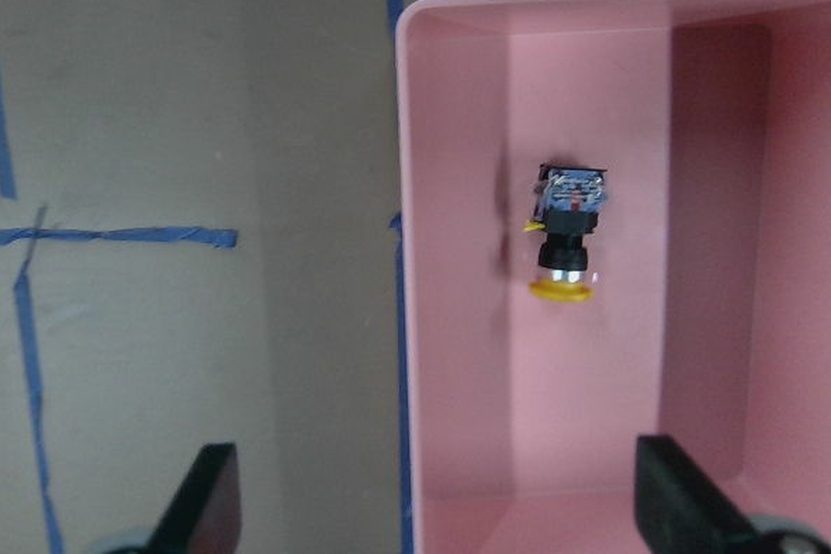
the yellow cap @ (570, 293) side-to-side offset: 9 centimetres to the right.
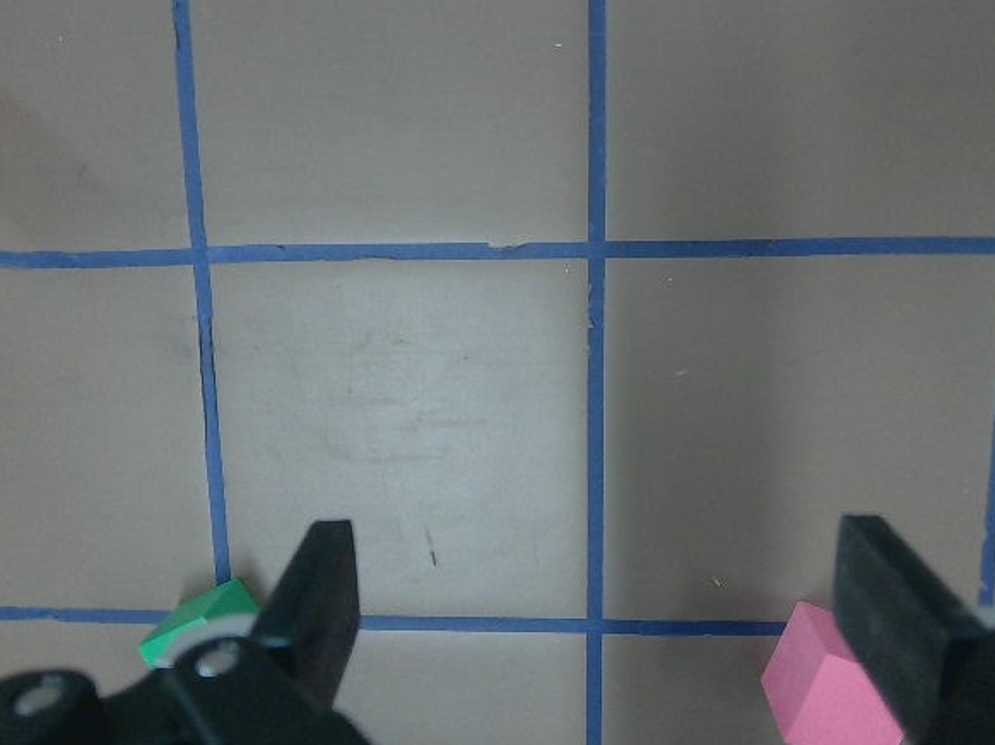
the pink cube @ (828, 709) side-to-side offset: 14 centimetres to the right.
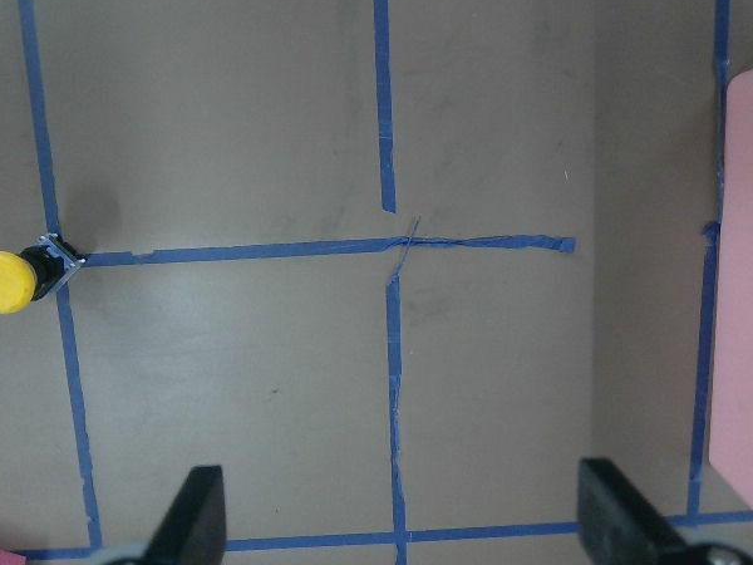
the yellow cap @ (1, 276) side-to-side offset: 22 centimetres to the left.
